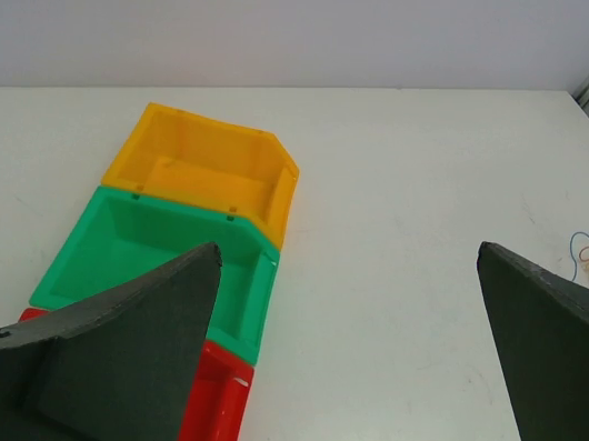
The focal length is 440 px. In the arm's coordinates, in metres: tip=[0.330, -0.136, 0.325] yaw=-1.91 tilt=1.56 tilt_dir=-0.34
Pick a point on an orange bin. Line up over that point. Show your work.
Orange bin: at (180, 157)
Where the gripper would land: (259, 433)
Offset right in the picture ≈ -0.135 m
Offset up in the picture ≈ 0.291 m
Picture right, in the arm's axes = (cos(yaw), sin(yaw)) = (cos(-1.91), sin(-1.91)) = (-0.333, -0.943)
Picture up, in the arm's axes = (-sin(yaw), cos(yaw)) = (0.943, -0.333)
Move = offset right * picture right + offset up * picture up = -0.135 * (-0.333, -0.943) + 0.291 * (0.943, -0.333) = (0.319, 0.030) m
New position = tip + move = (0.330, -0.136) + (0.319, 0.030) = (0.649, -0.106) m
Distance to move = sqrt(0.319^2 + 0.030^2) = 0.320 m
Already lined up (within 0.02 m)? 0.320 >= 0.02, so no
